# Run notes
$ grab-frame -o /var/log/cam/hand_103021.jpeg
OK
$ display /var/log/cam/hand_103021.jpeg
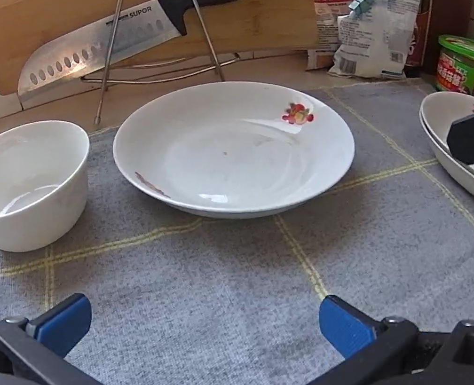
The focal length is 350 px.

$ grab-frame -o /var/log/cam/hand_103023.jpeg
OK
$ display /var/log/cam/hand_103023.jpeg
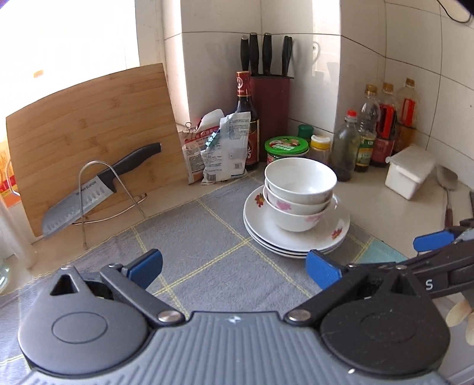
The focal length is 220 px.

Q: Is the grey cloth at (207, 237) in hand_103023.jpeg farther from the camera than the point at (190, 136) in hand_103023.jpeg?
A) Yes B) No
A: B
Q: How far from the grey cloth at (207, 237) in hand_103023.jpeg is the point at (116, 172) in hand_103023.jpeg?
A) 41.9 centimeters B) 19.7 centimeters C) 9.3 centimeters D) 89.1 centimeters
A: B
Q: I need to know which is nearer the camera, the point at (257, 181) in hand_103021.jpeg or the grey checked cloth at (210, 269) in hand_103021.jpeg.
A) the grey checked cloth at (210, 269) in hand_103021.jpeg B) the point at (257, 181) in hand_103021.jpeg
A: A
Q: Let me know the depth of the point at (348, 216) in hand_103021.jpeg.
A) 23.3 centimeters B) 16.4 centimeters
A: A
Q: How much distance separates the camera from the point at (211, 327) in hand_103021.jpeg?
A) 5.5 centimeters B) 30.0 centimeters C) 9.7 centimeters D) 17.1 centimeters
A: D
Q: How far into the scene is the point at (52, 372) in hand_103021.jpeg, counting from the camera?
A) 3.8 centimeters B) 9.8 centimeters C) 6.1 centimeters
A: C
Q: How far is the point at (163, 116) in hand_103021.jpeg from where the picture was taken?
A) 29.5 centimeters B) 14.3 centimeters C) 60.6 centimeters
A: A
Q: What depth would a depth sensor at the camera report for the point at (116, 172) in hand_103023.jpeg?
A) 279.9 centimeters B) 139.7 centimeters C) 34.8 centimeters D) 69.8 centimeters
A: C
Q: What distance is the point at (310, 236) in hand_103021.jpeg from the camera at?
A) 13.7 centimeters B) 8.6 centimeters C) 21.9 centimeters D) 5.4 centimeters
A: C
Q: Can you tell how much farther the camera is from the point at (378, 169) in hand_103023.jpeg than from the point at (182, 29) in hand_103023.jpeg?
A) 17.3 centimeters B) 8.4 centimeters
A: A
